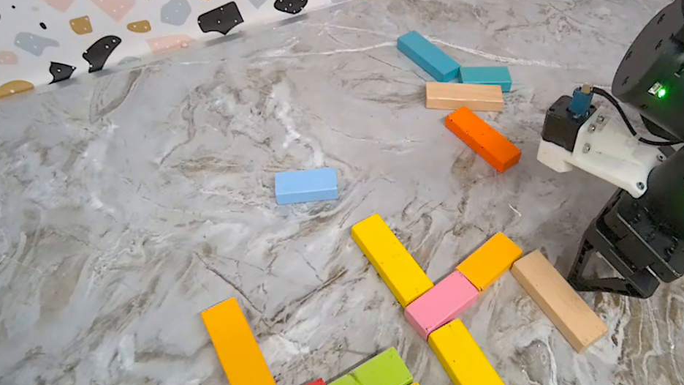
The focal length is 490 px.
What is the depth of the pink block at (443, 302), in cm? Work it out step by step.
Physical size ~ 6.0 cm
Opposite edges: (414, 326), (470, 282)
Size in pixels = sqrt((470 - 414)**2 + (326 - 282)**2) = 71 px
Depth = focal length * physical size / size in pixels = 490 * 6.0 / 71 = 41.4 cm
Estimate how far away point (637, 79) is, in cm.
28.4
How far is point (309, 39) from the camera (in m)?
0.631
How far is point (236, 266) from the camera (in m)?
0.437
